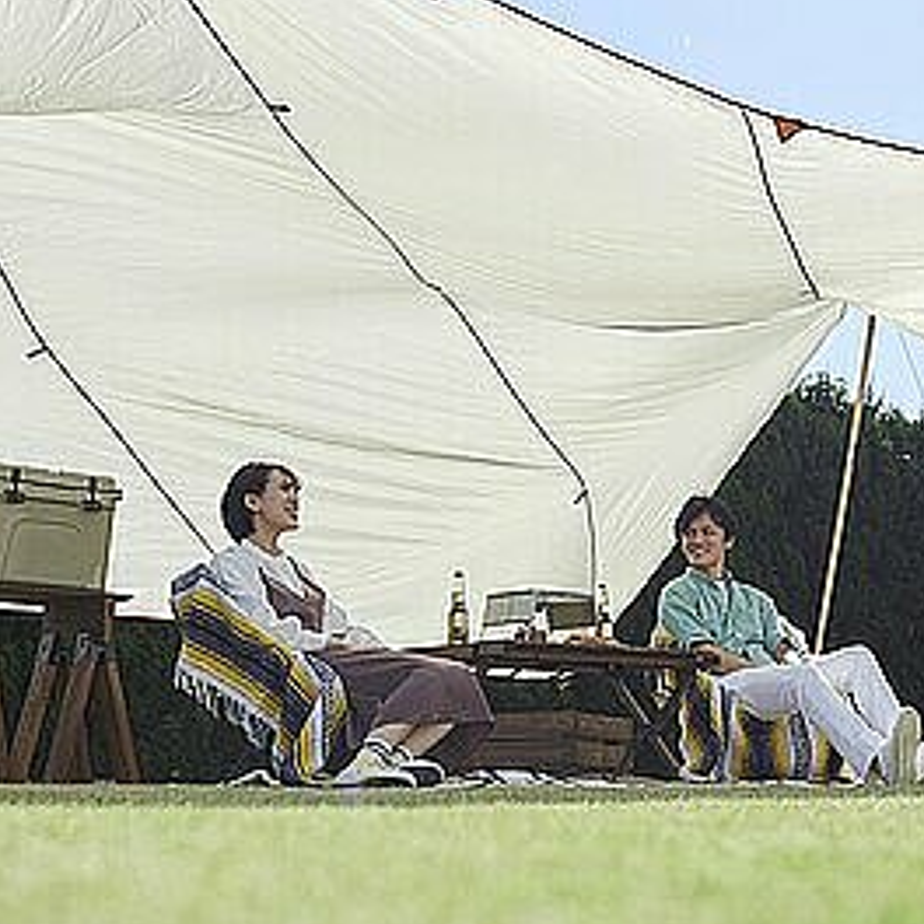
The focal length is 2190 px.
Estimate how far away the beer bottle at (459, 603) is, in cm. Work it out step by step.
Opposite edges: (458, 570), (457, 646)
Real size ≈ 23.8 cm
Size in pixels = √((458 - 457)² + (646 - 570)²) = 76 px
Distance = focal length × real size / size in pixels = 2190 × 23.8 / 76 = 685.8 cm
